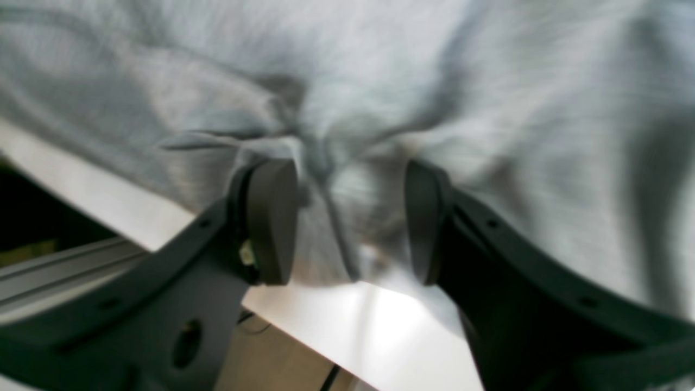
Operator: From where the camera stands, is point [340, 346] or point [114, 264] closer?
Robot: point [340, 346]
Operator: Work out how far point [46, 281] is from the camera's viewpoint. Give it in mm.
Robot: around 232mm
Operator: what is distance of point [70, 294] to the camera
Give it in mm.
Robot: around 228mm
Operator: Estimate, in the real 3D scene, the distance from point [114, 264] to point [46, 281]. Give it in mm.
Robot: around 46mm
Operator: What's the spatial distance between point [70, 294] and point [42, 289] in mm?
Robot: around 20mm
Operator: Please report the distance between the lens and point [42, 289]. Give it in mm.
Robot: around 224mm
